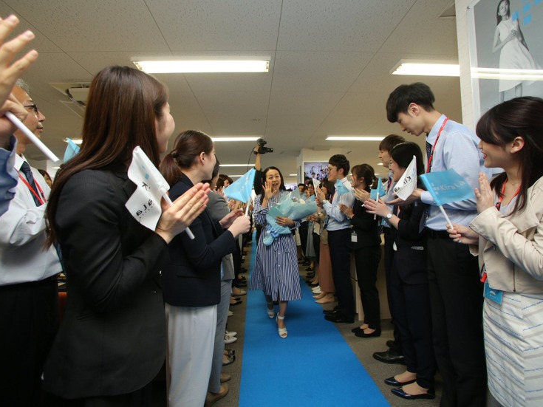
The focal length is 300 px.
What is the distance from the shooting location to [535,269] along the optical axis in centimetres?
91

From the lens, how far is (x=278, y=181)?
10.1ft

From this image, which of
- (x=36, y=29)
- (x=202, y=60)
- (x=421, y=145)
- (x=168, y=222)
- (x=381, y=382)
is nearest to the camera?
(x=168, y=222)

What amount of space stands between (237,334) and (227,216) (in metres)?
1.69

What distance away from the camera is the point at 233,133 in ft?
21.8

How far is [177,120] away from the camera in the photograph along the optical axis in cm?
548

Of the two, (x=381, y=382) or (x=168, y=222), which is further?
(x=381, y=382)

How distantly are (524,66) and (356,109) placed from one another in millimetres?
3893

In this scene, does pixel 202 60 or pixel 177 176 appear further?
pixel 202 60

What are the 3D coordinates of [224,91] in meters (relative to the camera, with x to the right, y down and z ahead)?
(-0.66, -1.58, 4.27)

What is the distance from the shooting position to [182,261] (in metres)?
1.36

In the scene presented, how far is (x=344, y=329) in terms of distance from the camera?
115 inches

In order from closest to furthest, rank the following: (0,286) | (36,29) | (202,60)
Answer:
(0,286), (36,29), (202,60)

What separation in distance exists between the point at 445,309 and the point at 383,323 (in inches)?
69.4

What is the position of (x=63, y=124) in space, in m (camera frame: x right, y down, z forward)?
(-3.84, -1.46, 5.59)

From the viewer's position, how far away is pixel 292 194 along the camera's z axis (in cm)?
296

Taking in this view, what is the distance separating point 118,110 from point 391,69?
3.69m

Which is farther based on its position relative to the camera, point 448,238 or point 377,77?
point 377,77

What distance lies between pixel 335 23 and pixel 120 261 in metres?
2.83

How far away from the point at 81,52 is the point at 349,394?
387cm

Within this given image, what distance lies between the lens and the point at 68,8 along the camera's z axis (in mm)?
2437

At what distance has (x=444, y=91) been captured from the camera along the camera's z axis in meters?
4.48

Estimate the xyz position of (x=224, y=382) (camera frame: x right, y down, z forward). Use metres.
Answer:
(-0.33, 1.24, 2.08)
